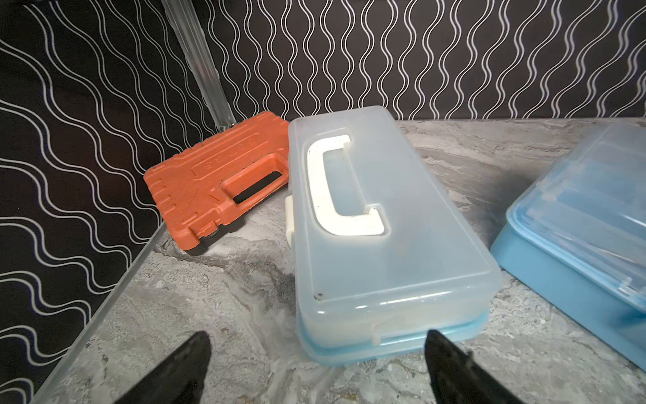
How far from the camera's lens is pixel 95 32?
12.97 inches

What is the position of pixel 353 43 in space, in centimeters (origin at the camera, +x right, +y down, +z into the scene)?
(7.5, -29.4, 48.4)

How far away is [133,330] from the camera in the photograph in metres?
0.274

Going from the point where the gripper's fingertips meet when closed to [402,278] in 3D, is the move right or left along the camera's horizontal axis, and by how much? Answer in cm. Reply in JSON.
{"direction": "right", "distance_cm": 6.1}

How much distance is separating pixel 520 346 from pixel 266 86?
62.1cm

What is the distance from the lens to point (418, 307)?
0.157 m

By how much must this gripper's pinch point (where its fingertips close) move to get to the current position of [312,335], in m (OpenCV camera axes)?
(-0.005, 0.050, 0.074)

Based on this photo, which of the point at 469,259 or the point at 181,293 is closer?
the point at 469,259

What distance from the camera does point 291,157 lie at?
0.898 feet

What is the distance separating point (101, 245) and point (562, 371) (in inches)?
21.97

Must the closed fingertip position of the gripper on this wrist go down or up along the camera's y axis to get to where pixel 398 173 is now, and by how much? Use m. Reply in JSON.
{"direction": "up", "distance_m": 0.067}

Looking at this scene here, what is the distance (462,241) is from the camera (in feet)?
0.572

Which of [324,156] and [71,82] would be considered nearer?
[324,156]

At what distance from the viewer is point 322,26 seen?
472 mm

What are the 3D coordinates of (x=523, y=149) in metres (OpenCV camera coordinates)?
(0.357, -0.068, 0.394)

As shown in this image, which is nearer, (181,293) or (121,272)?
(181,293)

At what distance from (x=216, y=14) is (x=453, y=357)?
0.639m

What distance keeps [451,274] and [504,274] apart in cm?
16.4

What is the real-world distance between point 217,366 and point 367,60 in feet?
1.823

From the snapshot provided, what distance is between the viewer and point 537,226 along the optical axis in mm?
225

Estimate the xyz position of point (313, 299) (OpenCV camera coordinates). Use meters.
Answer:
(-0.003, 0.073, 0.162)

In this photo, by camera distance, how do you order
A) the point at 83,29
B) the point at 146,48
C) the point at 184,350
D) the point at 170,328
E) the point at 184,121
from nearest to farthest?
the point at 184,350 → the point at 170,328 → the point at 83,29 → the point at 146,48 → the point at 184,121

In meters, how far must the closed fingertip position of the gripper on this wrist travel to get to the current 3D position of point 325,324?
0.073

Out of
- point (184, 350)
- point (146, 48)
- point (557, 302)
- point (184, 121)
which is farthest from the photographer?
point (184, 121)

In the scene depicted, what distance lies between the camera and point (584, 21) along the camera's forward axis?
1.308 feet

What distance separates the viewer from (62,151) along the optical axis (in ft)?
0.955

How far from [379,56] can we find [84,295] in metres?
0.632
